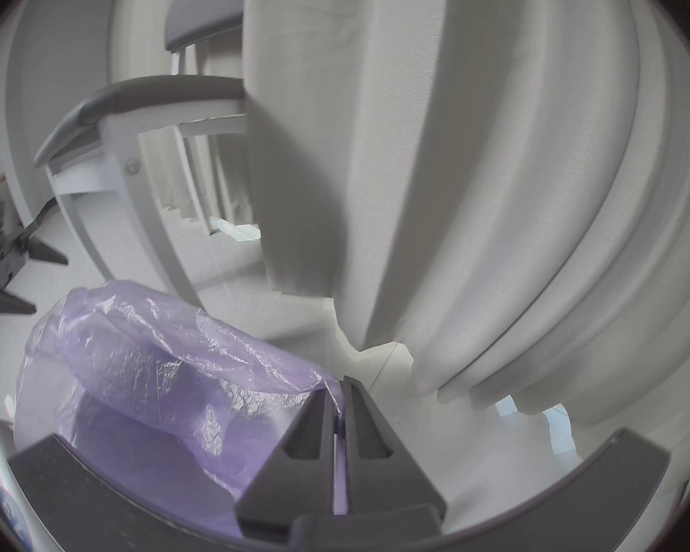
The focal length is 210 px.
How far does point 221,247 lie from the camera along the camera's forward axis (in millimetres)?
601

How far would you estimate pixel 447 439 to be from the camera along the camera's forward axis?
29.8 cm

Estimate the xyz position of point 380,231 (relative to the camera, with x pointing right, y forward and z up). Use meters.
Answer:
(0.038, 0.216, 0.047)

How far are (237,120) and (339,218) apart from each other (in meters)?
0.356

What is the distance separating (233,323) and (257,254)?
24.5cm

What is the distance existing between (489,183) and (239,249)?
0.641 meters

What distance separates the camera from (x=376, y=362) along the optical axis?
1.327 feet

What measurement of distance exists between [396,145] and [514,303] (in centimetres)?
17.9

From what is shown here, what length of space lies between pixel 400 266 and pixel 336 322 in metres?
0.266

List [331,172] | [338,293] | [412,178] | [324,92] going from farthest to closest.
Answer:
[338,293] → [331,172] → [324,92] → [412,178]

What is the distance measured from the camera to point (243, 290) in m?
0.484

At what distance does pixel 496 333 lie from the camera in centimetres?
18.8

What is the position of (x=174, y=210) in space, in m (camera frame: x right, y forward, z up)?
(-0.781, 0.748, 0.301)

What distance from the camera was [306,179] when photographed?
29.0 centimetres

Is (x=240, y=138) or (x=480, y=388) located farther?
(x=240, y=138)

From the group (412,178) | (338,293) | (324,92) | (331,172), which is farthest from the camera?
(338,293)

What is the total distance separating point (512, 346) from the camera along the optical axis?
18.1 centimetres

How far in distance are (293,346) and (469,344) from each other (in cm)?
32.5

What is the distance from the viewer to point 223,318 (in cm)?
42.3

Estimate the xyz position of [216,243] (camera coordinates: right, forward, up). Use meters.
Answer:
(-0.429, 0.611, 0.108)

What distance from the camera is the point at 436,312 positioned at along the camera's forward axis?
11.38 inches

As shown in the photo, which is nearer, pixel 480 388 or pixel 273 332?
pixel 480 388
